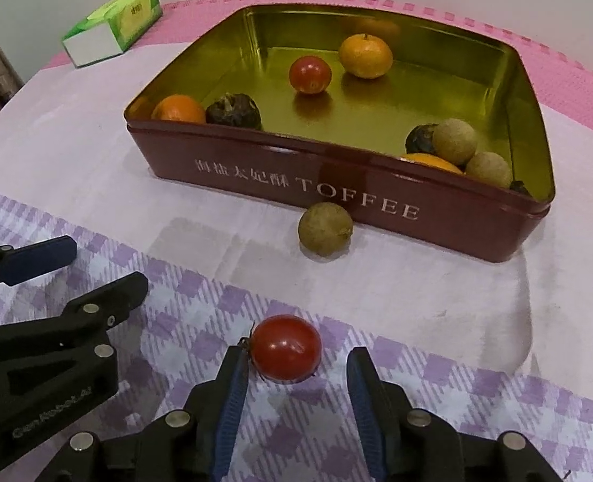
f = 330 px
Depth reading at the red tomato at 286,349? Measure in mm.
It's 121 millimeters away.
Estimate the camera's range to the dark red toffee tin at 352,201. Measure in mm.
159 millimeters or so.
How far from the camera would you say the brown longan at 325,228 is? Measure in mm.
It's about 150 millimeters away.
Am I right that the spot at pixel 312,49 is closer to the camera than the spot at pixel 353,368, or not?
No.
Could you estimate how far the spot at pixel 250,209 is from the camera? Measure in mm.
The camera is 184 millimeters from the spot at pixel 250,209.
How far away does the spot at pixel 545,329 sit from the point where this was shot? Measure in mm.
Its depth is about 130 millimeters.
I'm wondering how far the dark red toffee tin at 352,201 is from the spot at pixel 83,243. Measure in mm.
About 170 millimeters apart.
